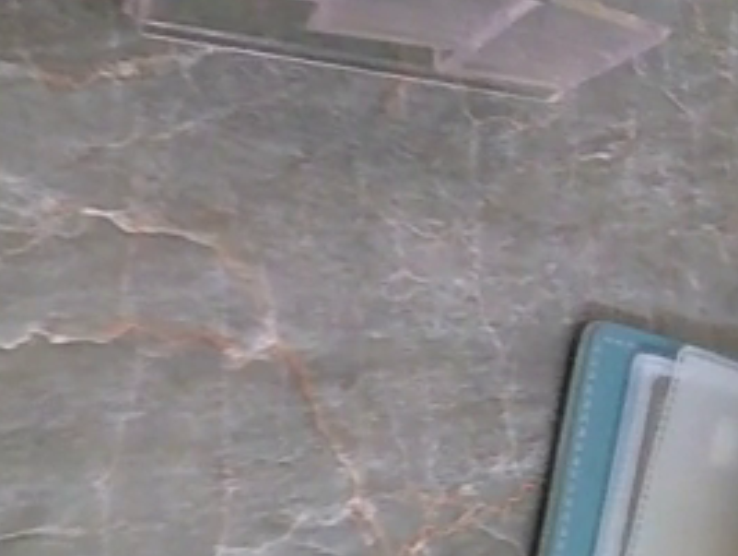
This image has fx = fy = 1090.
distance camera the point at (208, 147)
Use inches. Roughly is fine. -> 7 inches
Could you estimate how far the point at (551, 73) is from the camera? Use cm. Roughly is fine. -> 23 centimeters
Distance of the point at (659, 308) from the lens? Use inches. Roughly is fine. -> 10 inches
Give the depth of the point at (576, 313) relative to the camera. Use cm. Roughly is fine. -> 23 centimeters
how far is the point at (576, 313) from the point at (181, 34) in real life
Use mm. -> 103 millimeters
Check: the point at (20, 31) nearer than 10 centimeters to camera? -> no
